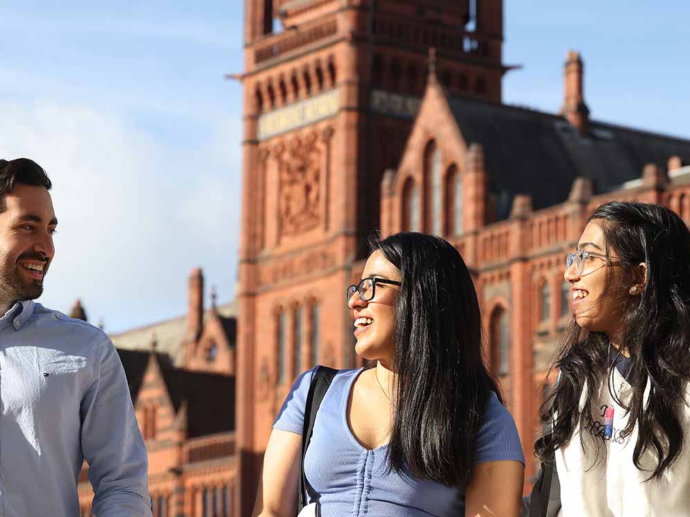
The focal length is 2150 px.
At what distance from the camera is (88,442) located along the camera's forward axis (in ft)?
22.6

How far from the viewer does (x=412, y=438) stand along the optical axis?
20.6 feet

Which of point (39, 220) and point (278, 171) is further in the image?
point (278, 171)

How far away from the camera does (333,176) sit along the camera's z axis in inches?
2234

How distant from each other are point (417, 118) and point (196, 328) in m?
23.9

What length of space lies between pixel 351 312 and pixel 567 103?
5300cm

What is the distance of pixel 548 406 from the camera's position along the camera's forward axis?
6807mm

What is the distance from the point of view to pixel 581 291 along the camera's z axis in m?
6.84

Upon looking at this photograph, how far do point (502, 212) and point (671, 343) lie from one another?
46.4 m

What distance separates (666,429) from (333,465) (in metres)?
1.00

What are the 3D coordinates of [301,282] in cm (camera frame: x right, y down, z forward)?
(-114, 63, 5717)

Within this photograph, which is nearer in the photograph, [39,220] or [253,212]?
[39,220]

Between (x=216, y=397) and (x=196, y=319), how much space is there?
26.2 ft

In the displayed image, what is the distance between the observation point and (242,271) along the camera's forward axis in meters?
59.5

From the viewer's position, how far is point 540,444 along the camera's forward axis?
21.9 ft

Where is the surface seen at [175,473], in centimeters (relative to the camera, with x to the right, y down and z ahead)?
(-520, 661, 6646)

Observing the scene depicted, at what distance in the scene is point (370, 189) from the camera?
5647 cm

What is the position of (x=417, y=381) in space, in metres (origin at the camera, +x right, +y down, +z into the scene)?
(0.22, 0.36, 6.36)

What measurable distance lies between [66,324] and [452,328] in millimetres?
1286

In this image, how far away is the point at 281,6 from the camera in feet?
196
